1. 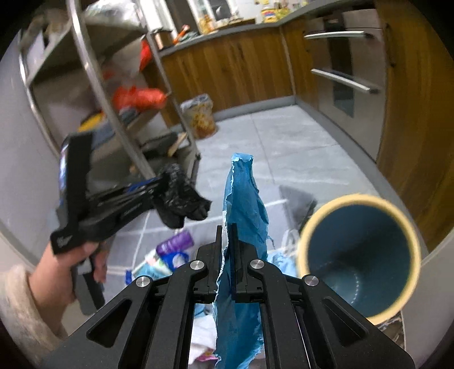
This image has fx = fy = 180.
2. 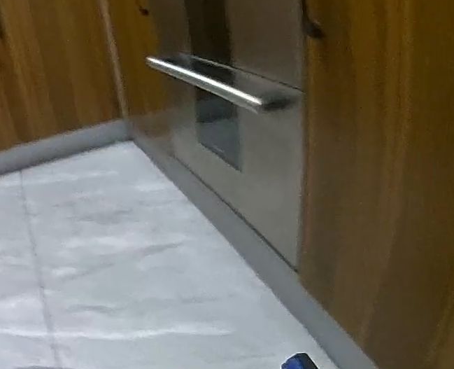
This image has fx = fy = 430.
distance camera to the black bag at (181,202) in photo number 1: 23.8 centimeters
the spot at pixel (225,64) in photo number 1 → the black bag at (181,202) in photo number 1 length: 136.2 centimeters
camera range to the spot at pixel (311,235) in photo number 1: 28.1 centimeters
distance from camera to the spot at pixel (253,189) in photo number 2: 82.4 centimeters
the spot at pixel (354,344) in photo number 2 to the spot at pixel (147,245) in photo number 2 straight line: 57.5 centimeters
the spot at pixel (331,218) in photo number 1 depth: 31.0 centimeters
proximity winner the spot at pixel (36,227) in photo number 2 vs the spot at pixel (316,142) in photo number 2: the spot at pixel (316,142) in photo number 2
